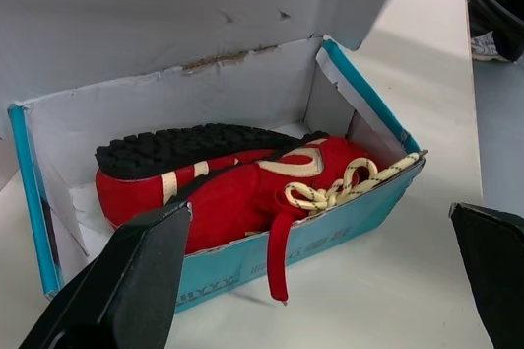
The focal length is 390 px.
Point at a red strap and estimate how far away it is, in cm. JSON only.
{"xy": [281, 228], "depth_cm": 19.2}
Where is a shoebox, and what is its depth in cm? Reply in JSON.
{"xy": [154, 47], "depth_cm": 21.3}
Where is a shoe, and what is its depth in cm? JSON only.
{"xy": [145, 169], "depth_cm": 19.4}
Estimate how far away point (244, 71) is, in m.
0.25
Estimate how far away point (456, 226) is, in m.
0.10
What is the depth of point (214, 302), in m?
0.24
